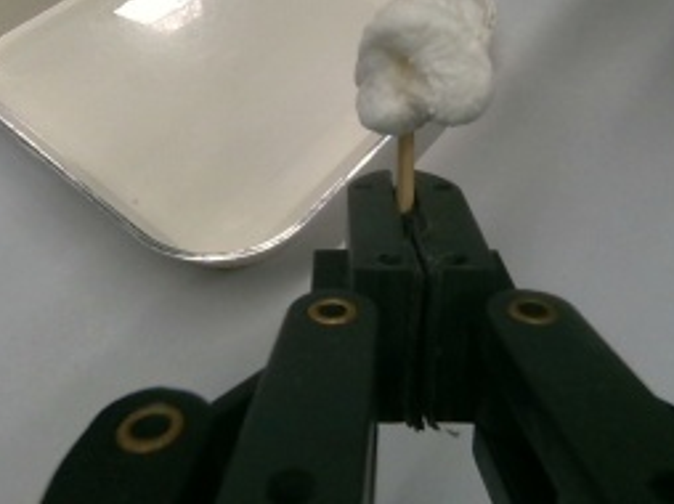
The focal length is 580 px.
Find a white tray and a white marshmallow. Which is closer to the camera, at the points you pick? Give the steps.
White tray: at (163, 94), depth ≈ 19.4 cm
White marshmallow: at (428, 62), depth ≈ 8.6 cm
Comparison: 8.6 < 19.4
Answer: white marshmallow
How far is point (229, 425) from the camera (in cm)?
6.3
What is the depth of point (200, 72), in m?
0.200
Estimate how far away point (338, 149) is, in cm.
18.4
